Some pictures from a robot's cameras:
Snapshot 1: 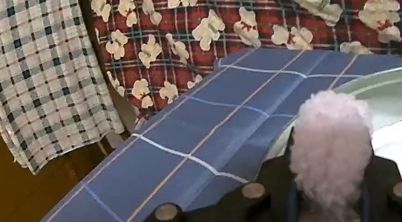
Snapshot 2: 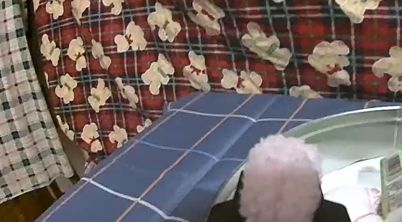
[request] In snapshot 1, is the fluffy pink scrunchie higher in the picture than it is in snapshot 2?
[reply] yes
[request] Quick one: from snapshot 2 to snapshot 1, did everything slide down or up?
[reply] up
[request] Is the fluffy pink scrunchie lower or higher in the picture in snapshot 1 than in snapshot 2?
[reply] higher
